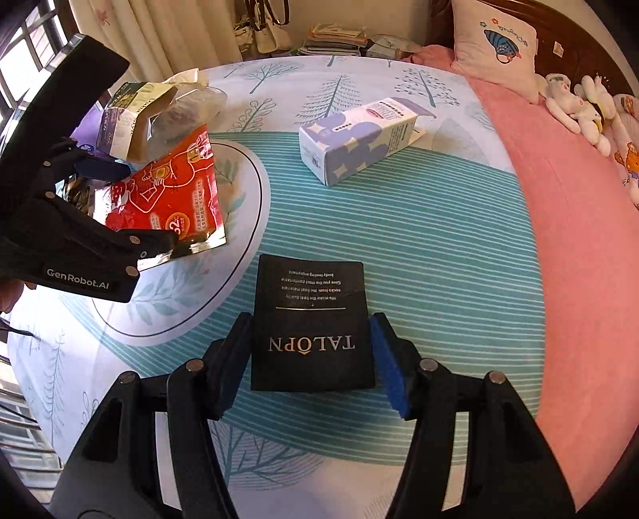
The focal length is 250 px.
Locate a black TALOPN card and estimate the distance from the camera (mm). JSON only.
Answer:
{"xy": [312, 323], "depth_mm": 120}

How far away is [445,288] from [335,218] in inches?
3.43

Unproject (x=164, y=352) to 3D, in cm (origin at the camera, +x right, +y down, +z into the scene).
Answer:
(-10.1, 6.8, 13.3)

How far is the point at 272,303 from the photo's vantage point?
125mm

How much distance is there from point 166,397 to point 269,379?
55mm

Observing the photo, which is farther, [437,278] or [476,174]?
[476,174]

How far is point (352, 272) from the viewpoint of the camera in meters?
0.14

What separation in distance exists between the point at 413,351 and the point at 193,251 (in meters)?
0.16

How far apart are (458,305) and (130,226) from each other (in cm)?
23.5

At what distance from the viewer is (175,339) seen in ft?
0.45

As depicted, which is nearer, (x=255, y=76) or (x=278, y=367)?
(x=278, y=367)

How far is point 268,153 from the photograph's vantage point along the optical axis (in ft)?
0.68

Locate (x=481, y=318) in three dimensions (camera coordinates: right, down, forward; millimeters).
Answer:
(107, 43, 125)

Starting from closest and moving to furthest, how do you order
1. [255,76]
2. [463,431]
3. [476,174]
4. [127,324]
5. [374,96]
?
[463,431]
[127,324]
[476,174]
[374,96]
[255,76]

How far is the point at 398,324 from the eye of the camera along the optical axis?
131mm

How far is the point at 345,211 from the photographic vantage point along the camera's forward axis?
0.559ft

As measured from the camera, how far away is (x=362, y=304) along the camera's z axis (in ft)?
0.42

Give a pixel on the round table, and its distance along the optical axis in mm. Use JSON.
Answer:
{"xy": [439, 256], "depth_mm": 148}

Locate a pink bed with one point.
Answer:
(578, 240)

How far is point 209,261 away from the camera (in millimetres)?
162
